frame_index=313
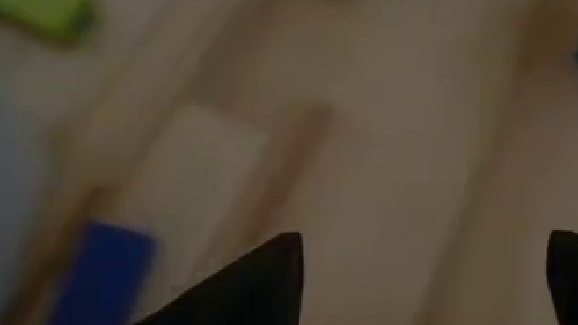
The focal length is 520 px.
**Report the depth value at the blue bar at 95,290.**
The camera is 208 mm from the blue bar at 95,290.

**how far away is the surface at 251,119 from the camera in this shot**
The surface at 251,119 sits about 242 mm away.

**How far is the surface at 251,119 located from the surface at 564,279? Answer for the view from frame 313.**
The distance is about 172 mm.

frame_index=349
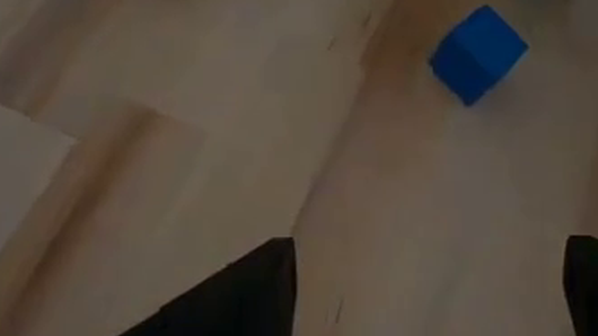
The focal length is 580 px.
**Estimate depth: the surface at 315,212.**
247 mm from the camera.

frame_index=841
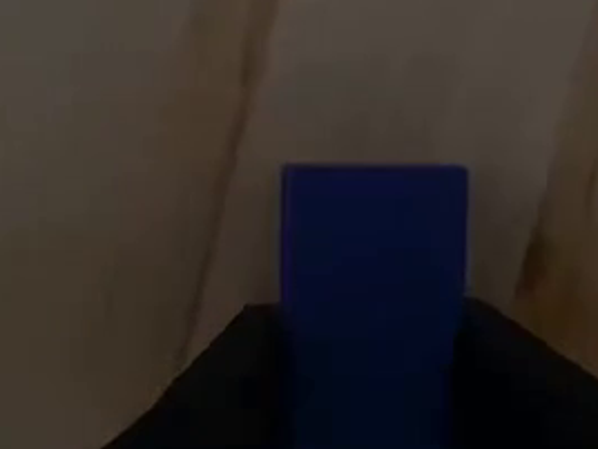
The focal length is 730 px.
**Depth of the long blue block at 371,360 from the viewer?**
Around 89 mm.

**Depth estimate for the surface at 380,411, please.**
Looks like 90 mm.

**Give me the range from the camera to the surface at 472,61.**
The surface at 472,61 sits about 101 mm away.

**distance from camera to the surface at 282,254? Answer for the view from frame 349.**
Approximately 97 mm.

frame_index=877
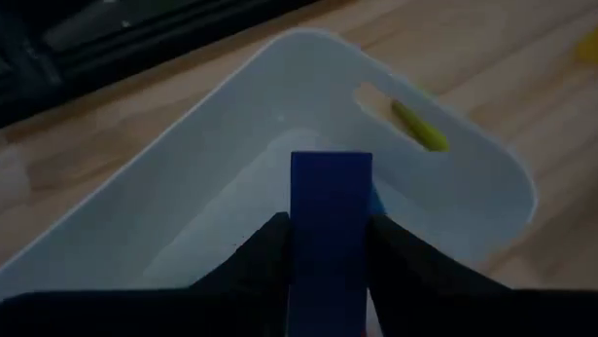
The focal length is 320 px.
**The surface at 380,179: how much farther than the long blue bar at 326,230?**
By about 118 mm.

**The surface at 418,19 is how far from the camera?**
Roughly 278 mm.

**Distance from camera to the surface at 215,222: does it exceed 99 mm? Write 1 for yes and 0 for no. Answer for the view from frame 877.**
1

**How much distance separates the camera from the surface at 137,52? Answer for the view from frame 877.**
The camera is 231 mm from the surface at 137,52.

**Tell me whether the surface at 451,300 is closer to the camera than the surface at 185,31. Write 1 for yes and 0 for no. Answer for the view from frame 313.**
1

